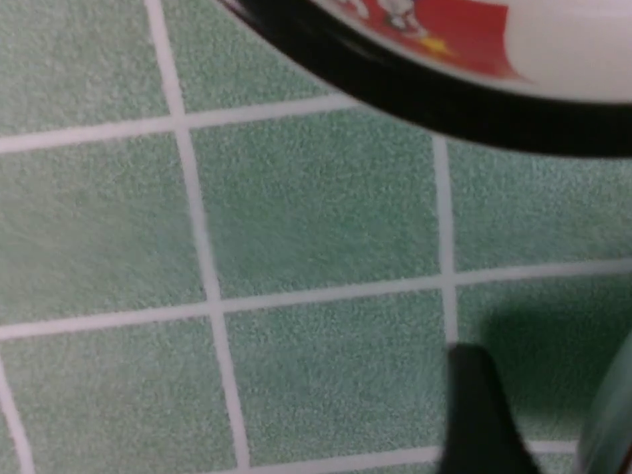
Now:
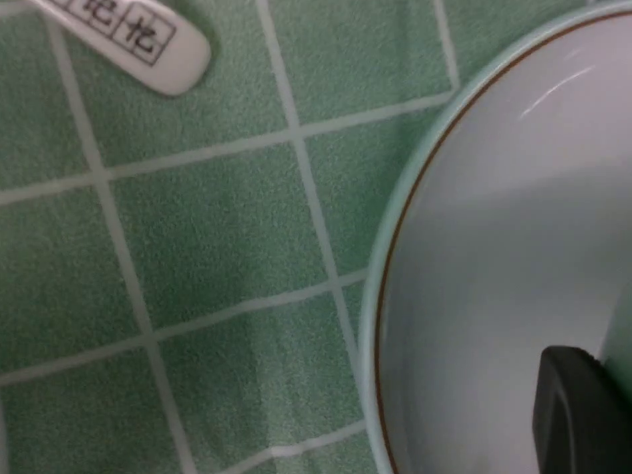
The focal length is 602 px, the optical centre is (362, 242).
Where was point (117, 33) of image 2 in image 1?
out of view
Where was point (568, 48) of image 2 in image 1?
out of view
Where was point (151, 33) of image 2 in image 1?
out of view
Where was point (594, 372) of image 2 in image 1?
on the gripper
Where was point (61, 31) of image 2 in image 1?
out of view
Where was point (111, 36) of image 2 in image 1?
out of view
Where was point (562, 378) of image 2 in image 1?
on the gripper
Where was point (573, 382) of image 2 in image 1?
on the gripper
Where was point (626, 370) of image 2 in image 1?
on the gripper
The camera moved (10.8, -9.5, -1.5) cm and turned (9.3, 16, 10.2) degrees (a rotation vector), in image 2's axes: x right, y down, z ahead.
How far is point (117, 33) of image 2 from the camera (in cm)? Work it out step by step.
Match in image 1: out of view, so can't triangulate
Depth by eye ≈ 12.8 cm
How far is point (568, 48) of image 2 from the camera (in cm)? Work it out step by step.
Match in image 1: out of view, so can't triangulate
Depth by eye ≈ 15.3 cm
